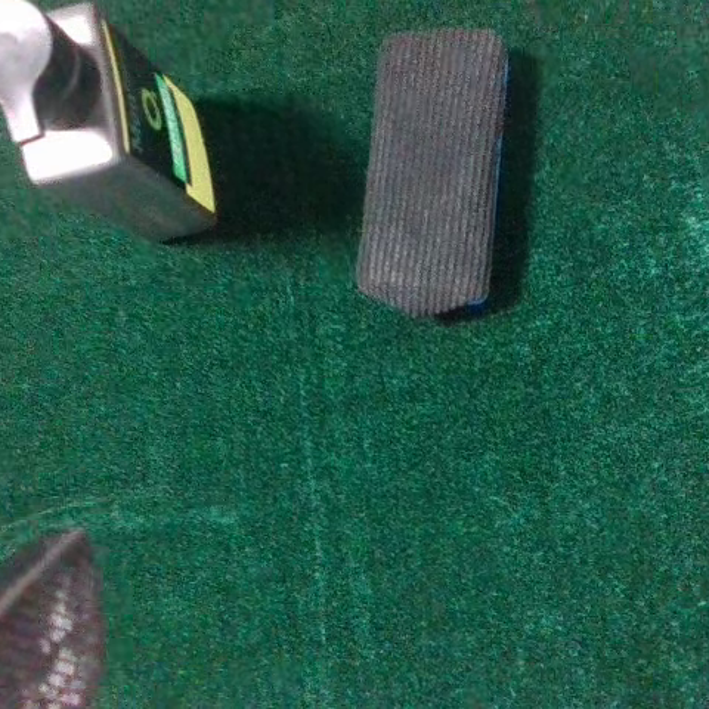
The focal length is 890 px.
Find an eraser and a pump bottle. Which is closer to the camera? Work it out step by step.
Eraser: at (432, 173), depth ≈ 36.6 cm
Pump bottle: at (93, 120), depth ≈ 30.7 cm
Compare the depths: 30.7 < 36.6
Closer to the camera: pump bottle
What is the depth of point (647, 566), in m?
0.37
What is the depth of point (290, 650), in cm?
38.9
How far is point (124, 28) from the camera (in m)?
0.42
